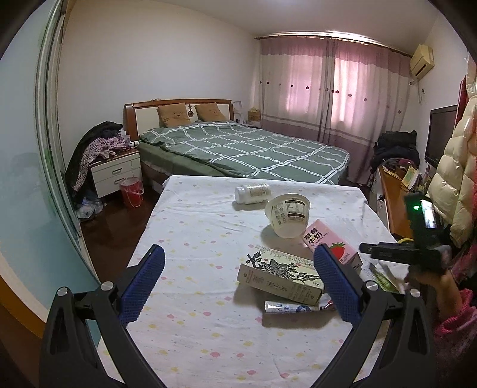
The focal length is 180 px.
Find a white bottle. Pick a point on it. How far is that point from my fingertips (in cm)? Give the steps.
Where the fingertips would meet: pixel (236, 244), depth ≈ 13.1 cm
White bottle: pixel (252, 192), depth ≈ 43.4 cm
Ahead = object depth - fingertip depth = 43.4 - 13.1 = 30.3 cm
Right of the fingertips ≈ 3.7 cm
Down from the fingertips ≈ -4.4 cm
Distance = √(ahead² + right² + down²) = √(30.3² + 3.7² + (-4.4)²) = 30.8 cm
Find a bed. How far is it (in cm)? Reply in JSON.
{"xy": [244, 149], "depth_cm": 162.6}
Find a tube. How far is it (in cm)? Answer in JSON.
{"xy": [295, 306], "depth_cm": 20.0}
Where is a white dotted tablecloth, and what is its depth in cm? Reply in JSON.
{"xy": [209, 227], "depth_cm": 36.9}
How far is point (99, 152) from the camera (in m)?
1.40
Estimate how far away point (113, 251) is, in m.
1.17
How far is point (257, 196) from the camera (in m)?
0.44
